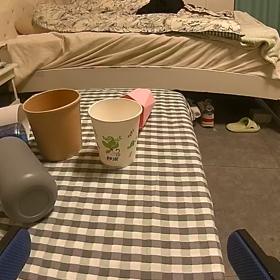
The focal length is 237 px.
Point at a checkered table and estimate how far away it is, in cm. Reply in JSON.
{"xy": [122, 248], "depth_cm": 23.0}
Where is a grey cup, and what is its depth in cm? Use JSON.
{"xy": [21, 184], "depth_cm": 22.4}
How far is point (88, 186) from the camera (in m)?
0.31
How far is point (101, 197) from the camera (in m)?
0.29
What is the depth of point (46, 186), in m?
0.24
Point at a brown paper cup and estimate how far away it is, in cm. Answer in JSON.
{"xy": [55, 124], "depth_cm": 31.1}
